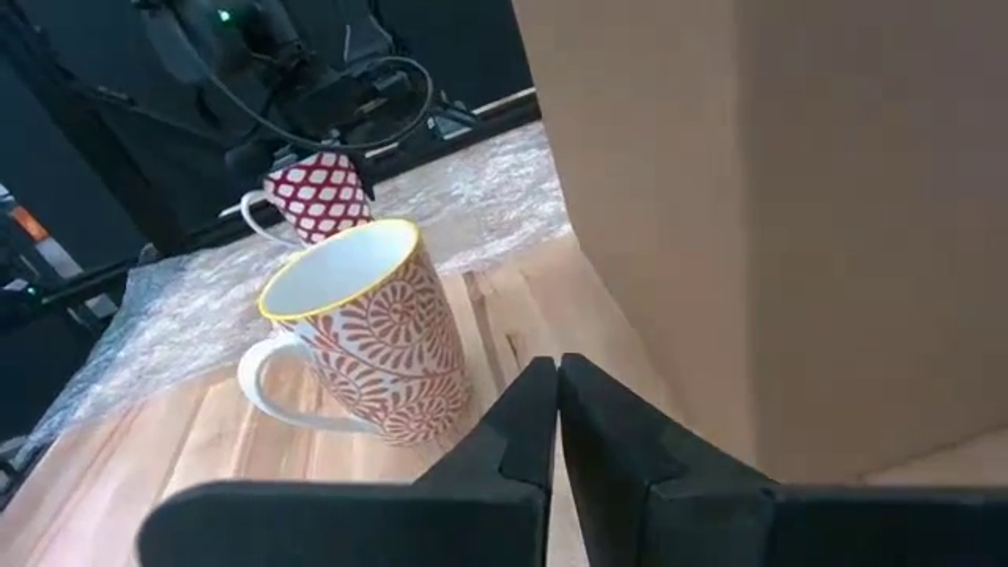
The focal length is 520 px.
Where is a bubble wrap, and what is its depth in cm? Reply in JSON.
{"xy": [481, 197], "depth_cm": 54.9}
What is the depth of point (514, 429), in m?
0.072
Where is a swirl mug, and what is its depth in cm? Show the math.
Pixel: (355, 301)
Edges: (239, 383), (450, 313)
Size in pixels = sqrt((450 - 239)**2 + (383 - 313)**2) = 222 px
Physical size ~ 10.4 cm
Distance = focal length * physical size / size in pixels = 520 * 10.4 / 222 = 24.4 cm
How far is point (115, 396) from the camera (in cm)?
45.4
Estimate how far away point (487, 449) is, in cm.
6.6
